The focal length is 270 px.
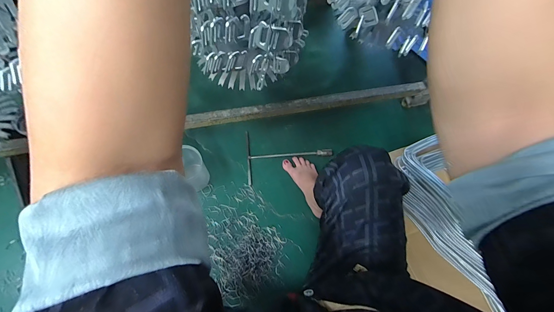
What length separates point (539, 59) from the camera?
172mm

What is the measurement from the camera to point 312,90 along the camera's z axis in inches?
42.07

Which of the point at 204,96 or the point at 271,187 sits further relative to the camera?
the point at 204,96

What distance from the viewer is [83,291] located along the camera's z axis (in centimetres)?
10.9

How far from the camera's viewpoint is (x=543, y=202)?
16.4 cm

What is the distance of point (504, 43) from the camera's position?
17.4cm

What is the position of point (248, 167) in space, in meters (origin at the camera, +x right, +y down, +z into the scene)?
(-0.094, 0.037, 0.885)

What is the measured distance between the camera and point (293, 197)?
2.807 ft

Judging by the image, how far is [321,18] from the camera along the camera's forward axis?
1138mm

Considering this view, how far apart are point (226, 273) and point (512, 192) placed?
2.324 ft

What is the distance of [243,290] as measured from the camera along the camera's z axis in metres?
0.736

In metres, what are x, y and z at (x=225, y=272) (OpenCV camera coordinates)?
(-0.142, 0.324, 0.746)

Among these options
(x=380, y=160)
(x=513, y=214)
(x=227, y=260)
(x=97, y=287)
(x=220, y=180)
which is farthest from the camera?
(x=220, y=180)

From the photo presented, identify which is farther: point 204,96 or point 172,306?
point 204,96

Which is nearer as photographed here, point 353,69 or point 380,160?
point 380,160

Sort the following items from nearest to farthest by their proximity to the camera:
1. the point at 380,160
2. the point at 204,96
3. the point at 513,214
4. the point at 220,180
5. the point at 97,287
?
the point at 97,287, the point at 513,214, the point at 380,160, the point at 220,180, the point at 204,96

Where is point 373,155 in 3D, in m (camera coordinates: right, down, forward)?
(0.160, 0.000, 0.444)

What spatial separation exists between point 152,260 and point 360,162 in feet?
1.226

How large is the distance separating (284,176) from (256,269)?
294 millimetres

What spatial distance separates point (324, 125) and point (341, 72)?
0.833ft

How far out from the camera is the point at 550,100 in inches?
7.07

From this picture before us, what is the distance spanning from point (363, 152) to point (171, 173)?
360 mm

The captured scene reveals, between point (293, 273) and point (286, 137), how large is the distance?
438 mm
